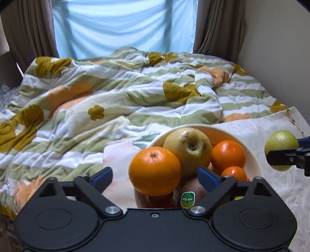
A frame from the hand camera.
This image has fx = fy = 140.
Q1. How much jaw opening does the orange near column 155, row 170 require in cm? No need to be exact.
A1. 6

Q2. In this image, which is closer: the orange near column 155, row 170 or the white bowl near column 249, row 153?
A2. orange

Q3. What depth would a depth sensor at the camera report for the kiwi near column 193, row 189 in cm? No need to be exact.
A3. 15

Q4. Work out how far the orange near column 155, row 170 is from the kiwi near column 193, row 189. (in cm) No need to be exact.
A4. 6

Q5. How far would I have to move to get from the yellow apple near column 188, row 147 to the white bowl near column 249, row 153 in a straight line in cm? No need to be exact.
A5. 12

